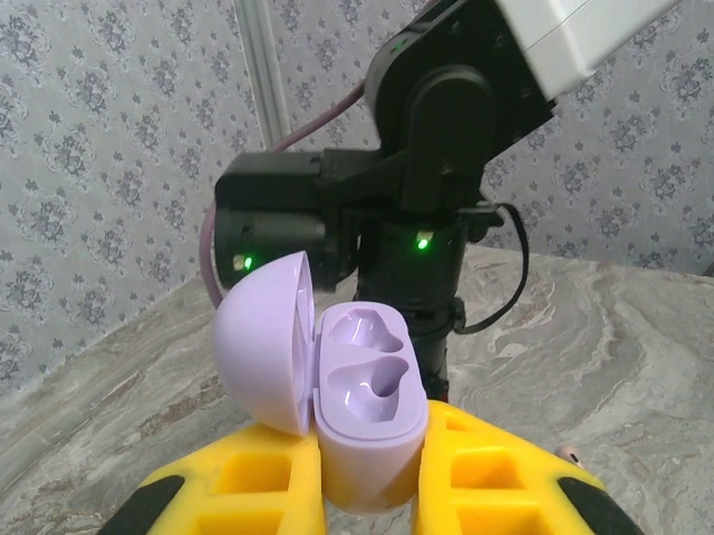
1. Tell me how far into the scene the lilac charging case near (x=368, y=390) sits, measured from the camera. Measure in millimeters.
~78 millimeters
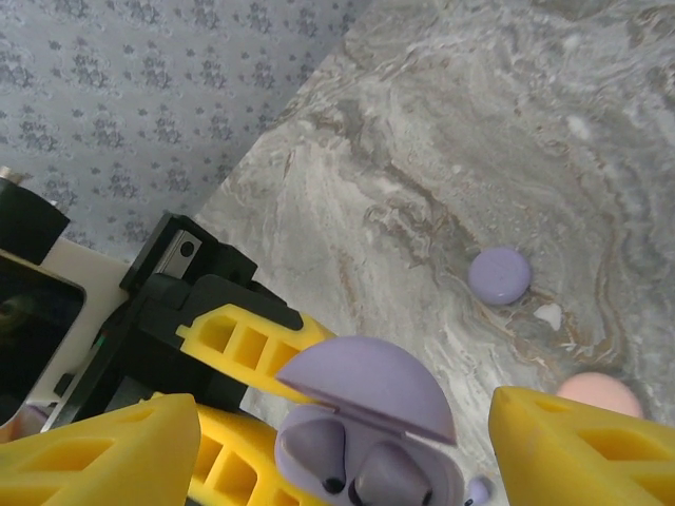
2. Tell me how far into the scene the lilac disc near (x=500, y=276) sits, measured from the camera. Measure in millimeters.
~333 millimeters
